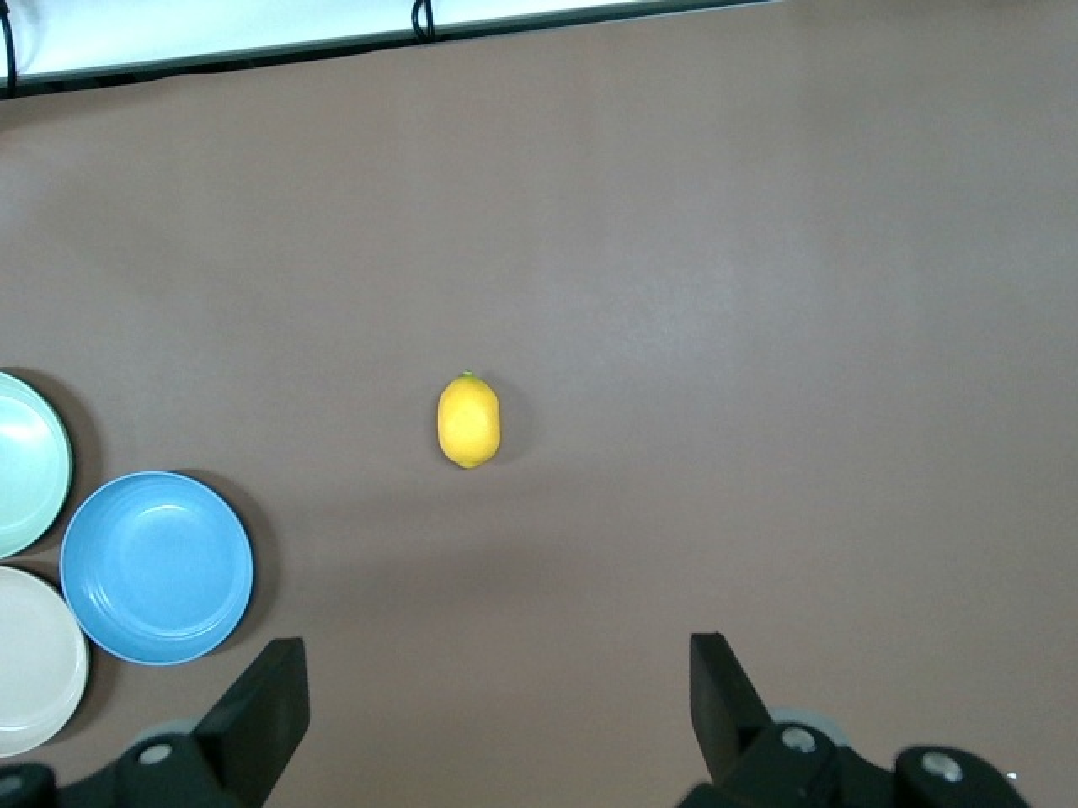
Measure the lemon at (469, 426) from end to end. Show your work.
Physical span: about 9.0 cm
Opposite edges: (469, 372), (469, 467)
Apparent span = 467 - 372 = 95 px
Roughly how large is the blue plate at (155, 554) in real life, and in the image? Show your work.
Physical span: about 20.0 cm
Opposite edges: (156, 472), (156, 664)
Apparent span = 664 - 472 = 192 px
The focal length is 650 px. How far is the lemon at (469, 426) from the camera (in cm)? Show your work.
Depth = focal length * physical span / apparent span = 650 * 9.0 / 95 = 61.6 cm
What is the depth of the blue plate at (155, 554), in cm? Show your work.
Depth = focal length * physical span / apparent span = 650 * 20.0 / 192 = 67.7 cm
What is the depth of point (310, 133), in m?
0.662
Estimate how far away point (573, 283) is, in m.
0.657
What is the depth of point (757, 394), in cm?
65.4
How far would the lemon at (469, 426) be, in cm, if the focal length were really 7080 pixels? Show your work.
Depth = focal length * physical span / apparent span = 7080 * 9.0 / 95 = 670.7 cm
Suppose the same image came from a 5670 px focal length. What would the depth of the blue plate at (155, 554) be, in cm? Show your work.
Depth = focal length * physical span / apparent span = 5670 * 20.0 / 192 = 590.6 cm
